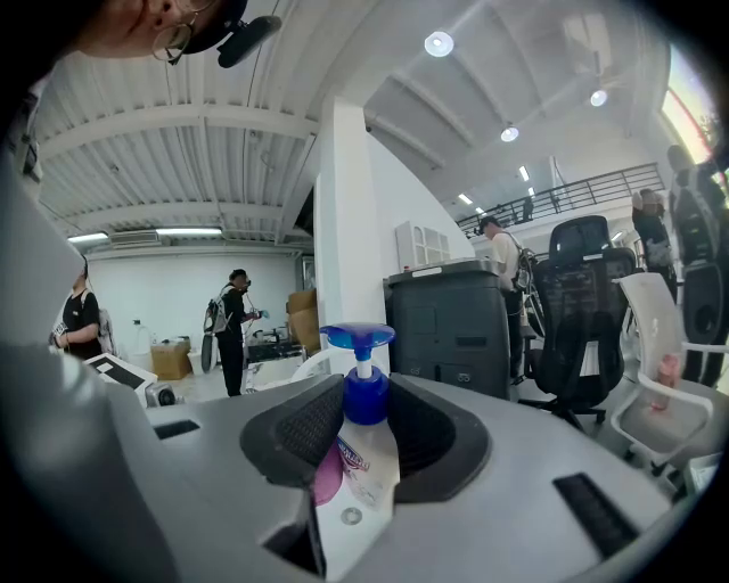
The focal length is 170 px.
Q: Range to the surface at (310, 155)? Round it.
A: 139 cm.
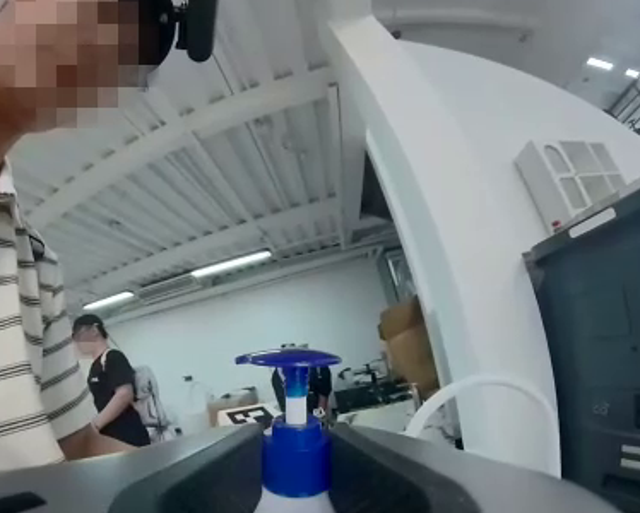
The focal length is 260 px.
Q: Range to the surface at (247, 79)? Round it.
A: 155 cm.
